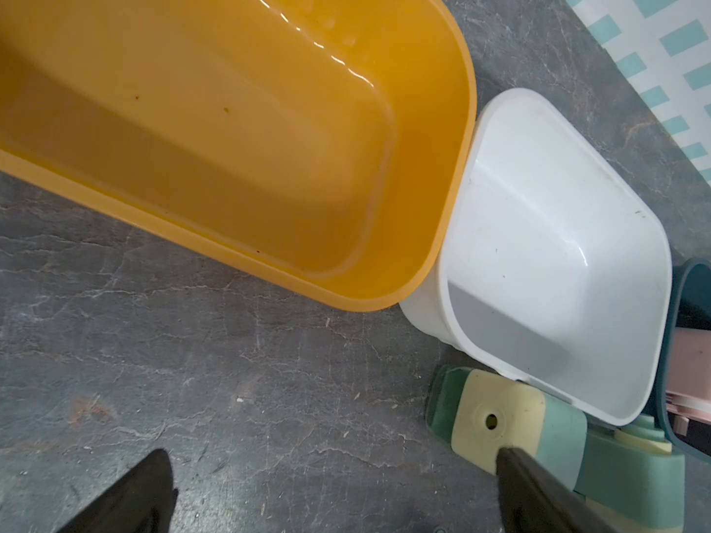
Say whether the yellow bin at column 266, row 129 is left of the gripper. yep
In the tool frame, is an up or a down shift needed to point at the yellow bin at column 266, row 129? Move the gripper up.
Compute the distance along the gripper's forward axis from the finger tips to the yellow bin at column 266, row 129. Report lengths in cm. 15.3 centimetres from the fingertips.
